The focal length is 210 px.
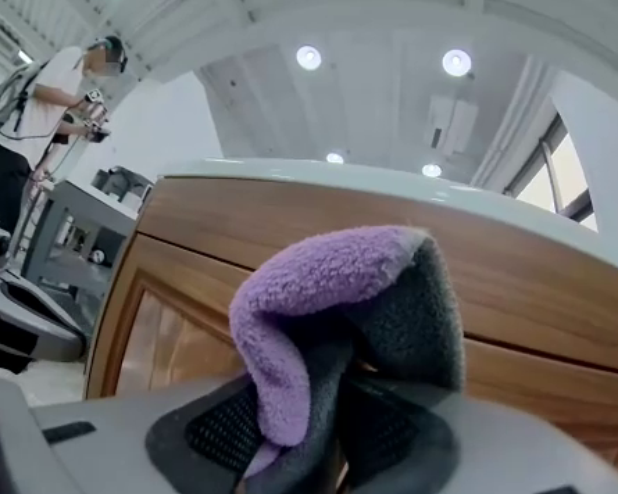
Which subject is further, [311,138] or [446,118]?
[311,138]

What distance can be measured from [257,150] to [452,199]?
6.66 m

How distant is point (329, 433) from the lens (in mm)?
78

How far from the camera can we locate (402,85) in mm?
3328

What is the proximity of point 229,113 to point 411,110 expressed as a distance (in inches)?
177.16

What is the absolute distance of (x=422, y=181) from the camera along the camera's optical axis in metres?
0.13

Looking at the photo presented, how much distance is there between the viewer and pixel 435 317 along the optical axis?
68 millimetres

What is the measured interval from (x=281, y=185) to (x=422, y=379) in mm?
153

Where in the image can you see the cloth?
[333,308]

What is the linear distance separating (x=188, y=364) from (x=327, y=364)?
4.52 inches

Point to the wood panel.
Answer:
(540,308)

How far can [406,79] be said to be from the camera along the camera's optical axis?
3.19m

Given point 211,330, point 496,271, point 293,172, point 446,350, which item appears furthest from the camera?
point 293,172

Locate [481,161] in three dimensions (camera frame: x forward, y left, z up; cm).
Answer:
(390.7, -393.7, 202.6)

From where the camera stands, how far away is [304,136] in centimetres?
546.7

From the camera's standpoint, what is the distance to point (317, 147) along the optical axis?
5709 millimetres

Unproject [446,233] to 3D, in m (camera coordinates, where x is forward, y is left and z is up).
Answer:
(0.111, -0.081, 0.009)

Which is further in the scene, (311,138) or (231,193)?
(311,138)

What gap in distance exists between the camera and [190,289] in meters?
0.15
